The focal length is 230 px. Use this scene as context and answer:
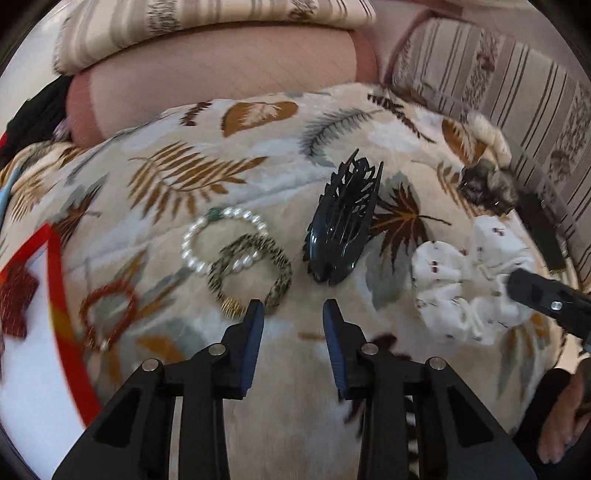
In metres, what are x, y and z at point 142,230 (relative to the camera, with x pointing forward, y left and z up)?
(0.175, 0.139, 0.016)

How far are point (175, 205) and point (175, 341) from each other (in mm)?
127

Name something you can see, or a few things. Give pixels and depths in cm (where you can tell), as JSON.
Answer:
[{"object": "pearl bracelet", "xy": [192, 240]}, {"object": "red-rimmed white box", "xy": [55, 280]}, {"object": "leaf-patterned blanket", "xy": [258, 122], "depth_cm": 29.2}, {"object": "speckled bracelet", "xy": [282, 273]}, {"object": "red bead bracelet", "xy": [88, 314]}]

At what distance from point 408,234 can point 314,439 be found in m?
0.186

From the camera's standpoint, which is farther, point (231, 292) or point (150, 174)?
point (150, 174)

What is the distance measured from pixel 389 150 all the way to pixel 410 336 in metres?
0.246

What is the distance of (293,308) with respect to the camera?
150 millimetres

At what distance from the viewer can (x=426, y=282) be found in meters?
0.115

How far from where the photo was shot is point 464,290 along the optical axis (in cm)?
15.9

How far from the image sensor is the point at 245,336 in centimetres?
8.8

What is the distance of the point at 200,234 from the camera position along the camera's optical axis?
0.177 metres

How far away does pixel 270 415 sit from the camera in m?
0.106

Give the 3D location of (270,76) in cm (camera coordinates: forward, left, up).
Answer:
(39.0, 5.1, 37.1)

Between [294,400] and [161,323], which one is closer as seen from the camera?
[294,400]

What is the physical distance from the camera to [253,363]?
0.279 feet

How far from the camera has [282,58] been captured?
14.49 inches
